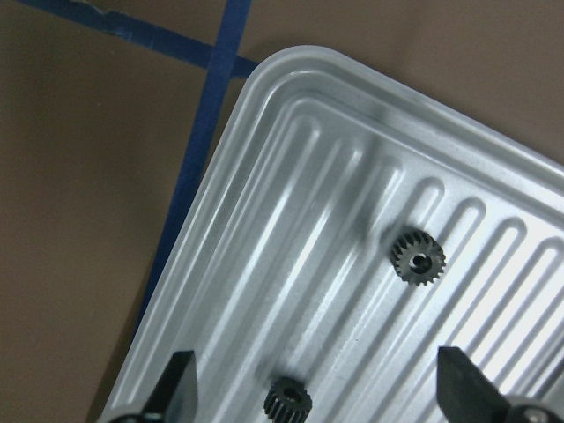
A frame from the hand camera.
How far ahead, along the approach direction, is the small black bearing gear near 418,256 from the gripper fingers? Give it in cm. Answer: 2.0
If you want to line up with the small black bearing gear near 418,256, is it a left or a right move? Answer: right
Up or down relative to the camera picture to get the arm pointing at the small black bearing gear near 418,256? Answer: up
